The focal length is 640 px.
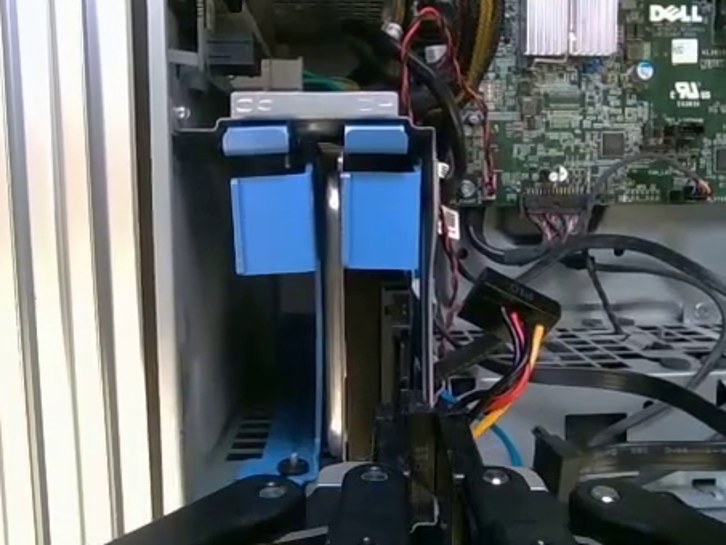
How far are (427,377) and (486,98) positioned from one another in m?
0.169

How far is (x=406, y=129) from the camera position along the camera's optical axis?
0.169 meters

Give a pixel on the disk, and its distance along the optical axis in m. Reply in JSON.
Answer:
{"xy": [385, 217], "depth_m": 0.170}

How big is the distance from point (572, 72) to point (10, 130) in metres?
0.278

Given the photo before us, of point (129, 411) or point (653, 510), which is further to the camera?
point (129, 411)

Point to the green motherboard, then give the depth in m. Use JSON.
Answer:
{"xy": [693, 60], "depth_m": 0.303}

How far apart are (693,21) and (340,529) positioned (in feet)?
1.021

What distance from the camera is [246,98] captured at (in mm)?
165

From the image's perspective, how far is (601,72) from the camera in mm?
302

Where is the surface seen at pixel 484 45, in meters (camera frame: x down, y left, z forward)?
(-0.088, -0.047, 0.241)

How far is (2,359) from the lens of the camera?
32.4 cm

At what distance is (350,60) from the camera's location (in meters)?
0.299

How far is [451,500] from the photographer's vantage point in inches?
4.50

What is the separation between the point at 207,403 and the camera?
0.215 metres

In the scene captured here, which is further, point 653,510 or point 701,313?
point 701,313

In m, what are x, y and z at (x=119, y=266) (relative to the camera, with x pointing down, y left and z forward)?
(-0.003, 0.123, 0.322)

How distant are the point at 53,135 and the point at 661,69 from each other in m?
0.302

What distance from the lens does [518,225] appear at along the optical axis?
12.37 inches
